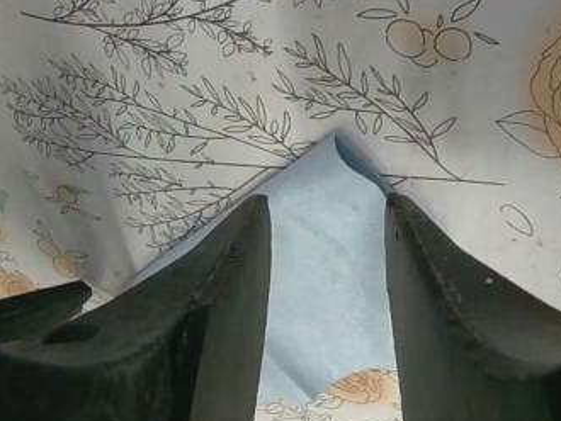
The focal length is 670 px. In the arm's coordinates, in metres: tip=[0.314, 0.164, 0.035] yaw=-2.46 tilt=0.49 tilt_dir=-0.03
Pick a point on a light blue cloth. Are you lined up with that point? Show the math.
Light blue cloth: at (330, 330)
Where the gripper would land: (363, 150)
Error right in the picture ≈ -0.011 m
Error up in the picture ≈ -0.076 m
Picture right, in the arm's axes = (cos(yaw), sin(yaw)) = (cos(-2.46), sin(-2.46)) = (-0.777, -0.630)
Picture up, in the arm's axes = (-sin(yaw), cos(yaw)) = (0.630, -0.777)
Move = error right × picture right + error up × picture up = -0.011 × (-0.777, -0.630) + (-0.076) × (0.630, -0.777) = (-0.039, 0.066) m
Goal = tip + move = (0.314, 0.164) + (-0.039, 0.066) = (0.275, 0.230) m
Distance to move = √((-0.039)² + 0.066²) = 0.077 m
Lined up (within 0.02 m)? 0.077 ≥ 0.02, so no
